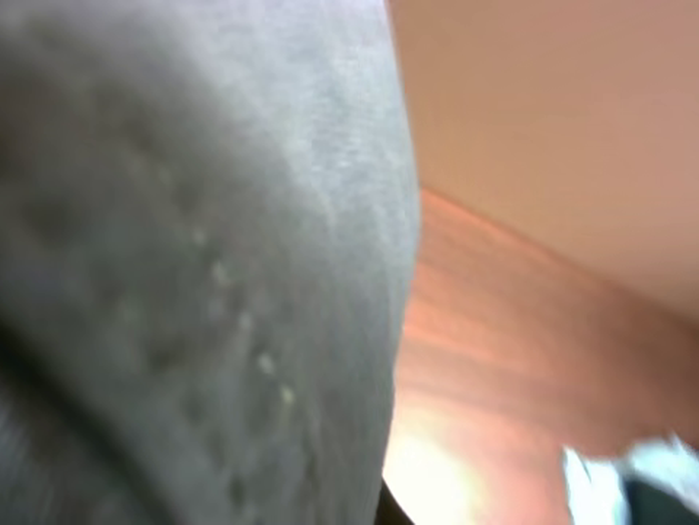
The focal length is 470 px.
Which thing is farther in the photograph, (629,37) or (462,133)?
(462,133)

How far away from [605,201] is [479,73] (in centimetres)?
24.6

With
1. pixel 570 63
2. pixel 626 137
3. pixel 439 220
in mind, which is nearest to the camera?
pixel 570 63

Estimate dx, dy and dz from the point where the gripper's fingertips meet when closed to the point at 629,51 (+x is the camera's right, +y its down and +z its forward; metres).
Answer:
(0.209, -0.185, 0.259)

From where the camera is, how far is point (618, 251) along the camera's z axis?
0.641 meters

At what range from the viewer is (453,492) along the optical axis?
43.2 cm

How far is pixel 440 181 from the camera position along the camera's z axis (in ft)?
1.737

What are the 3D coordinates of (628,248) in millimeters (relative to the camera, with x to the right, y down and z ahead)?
(355, -18, 630)

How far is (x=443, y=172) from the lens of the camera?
0.511 metres

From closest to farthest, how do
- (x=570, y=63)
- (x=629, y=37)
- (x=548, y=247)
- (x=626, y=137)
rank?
(x=629, y=37), (x=570, y=63), (x=626, y=137), (x=548, y=247)

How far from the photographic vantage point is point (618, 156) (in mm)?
462

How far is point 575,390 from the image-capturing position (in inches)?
23.31

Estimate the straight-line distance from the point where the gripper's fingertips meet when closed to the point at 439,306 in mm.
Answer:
412

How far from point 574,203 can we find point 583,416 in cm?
25.5

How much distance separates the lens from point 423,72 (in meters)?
0.385

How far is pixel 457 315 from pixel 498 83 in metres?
0.231

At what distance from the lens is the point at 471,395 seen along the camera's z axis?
482 mm

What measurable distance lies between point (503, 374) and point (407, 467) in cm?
17.0

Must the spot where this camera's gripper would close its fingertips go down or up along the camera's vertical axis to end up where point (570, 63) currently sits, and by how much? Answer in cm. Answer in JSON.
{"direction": "up", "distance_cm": 18.4}

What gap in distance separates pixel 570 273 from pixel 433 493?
0.385 meters

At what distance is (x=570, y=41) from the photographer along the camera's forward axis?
1.145 ft

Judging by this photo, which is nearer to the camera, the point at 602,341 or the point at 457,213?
the point at 457,213

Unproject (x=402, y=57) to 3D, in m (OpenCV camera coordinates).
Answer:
(0.041, -0.160, 0.373)

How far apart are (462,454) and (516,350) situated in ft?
0.491

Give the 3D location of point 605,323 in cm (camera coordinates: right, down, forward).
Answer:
(35.4, 8.4, 68.4)

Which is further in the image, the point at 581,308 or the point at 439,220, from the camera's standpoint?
the point at 581,308
